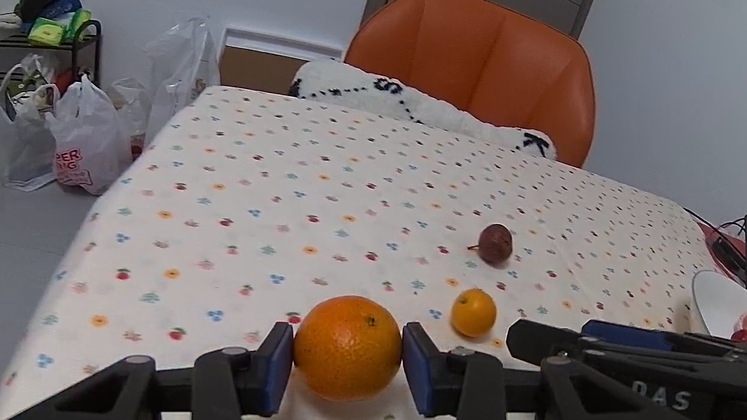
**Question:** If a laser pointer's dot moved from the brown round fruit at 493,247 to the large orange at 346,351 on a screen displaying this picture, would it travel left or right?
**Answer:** left

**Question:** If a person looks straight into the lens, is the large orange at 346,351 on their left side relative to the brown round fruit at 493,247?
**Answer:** no

